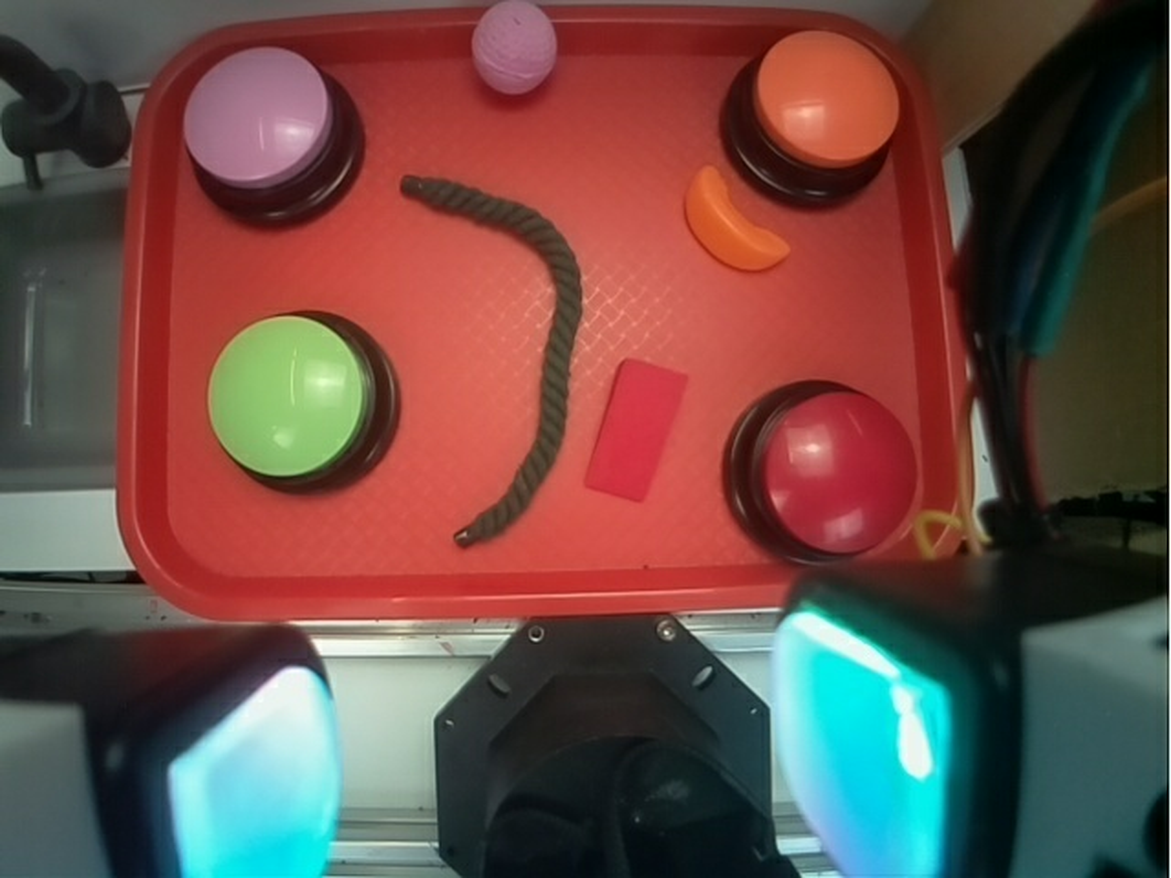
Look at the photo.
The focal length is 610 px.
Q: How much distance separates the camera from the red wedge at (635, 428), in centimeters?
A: 27.4 cm
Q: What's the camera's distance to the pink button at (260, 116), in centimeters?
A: 26.4 cm
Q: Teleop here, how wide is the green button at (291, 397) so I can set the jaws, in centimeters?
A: 6.9 cm
